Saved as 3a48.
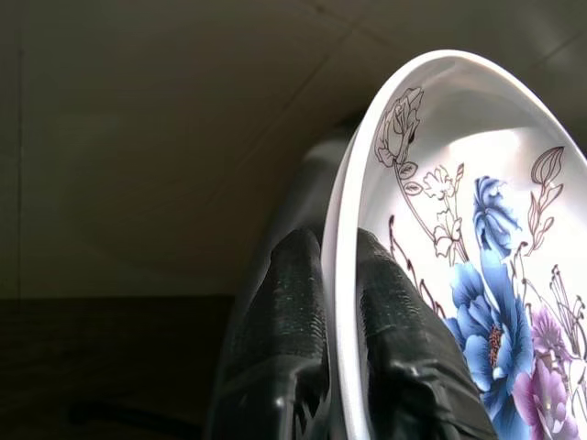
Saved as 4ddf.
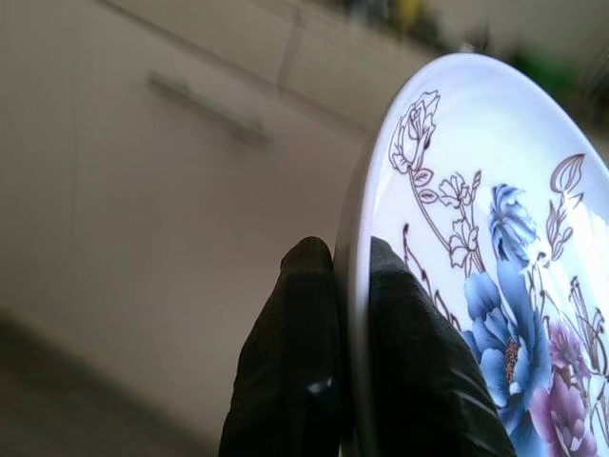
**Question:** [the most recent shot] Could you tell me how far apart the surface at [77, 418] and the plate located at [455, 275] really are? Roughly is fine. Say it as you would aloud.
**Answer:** Ninety-eight centimetres

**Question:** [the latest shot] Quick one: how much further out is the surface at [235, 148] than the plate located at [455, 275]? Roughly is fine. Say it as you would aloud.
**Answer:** Thirty centimetres

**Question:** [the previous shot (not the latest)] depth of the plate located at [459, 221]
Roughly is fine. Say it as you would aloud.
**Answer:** Fifteen centimetres

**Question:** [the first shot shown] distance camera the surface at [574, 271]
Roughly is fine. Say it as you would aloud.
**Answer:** Eighteen centimetres

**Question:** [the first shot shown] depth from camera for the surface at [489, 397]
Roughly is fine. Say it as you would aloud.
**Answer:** Thirteen centimetres

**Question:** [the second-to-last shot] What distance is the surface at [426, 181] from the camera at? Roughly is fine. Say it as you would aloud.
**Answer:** Fifteen centimetres

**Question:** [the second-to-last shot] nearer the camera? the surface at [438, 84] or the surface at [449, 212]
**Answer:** The surface at [438, 84]

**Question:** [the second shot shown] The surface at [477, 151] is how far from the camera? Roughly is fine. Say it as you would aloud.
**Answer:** Fifteen centimetres

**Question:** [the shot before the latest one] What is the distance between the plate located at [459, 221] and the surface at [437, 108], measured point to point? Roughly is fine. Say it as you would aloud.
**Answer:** Five centimetres

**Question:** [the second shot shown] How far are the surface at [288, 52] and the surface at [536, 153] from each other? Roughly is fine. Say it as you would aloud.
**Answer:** Twenty-seven centimetres

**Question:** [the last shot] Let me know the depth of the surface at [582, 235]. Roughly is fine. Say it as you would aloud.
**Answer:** Eighteen centimetres

